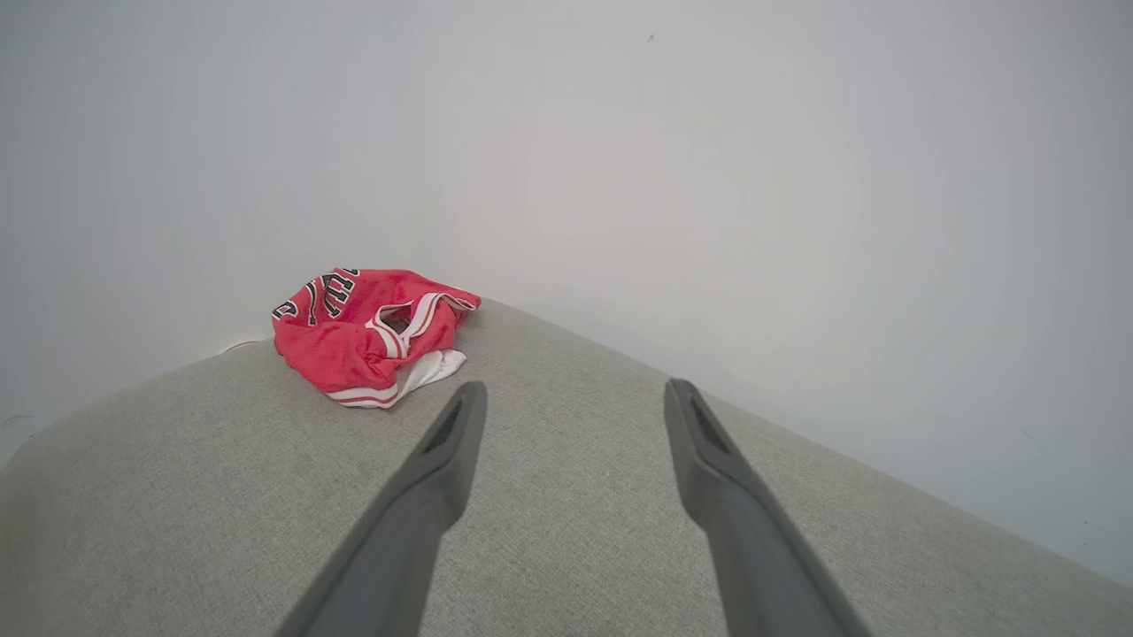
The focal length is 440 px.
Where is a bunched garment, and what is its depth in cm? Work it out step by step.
Location: (366, 333)
Opposite edges: (274, 335), (453, 340)
Span in the image = √((453 - 274)² + (340 - 335)²) = 179 px
Real span ≈ 16.7 cm
Depth = focal length × real span / span in the image = 440 × 16.7 / 179 = 41.1 cm
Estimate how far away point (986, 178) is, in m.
0.374
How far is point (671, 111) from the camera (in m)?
0.520
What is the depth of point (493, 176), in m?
0.728
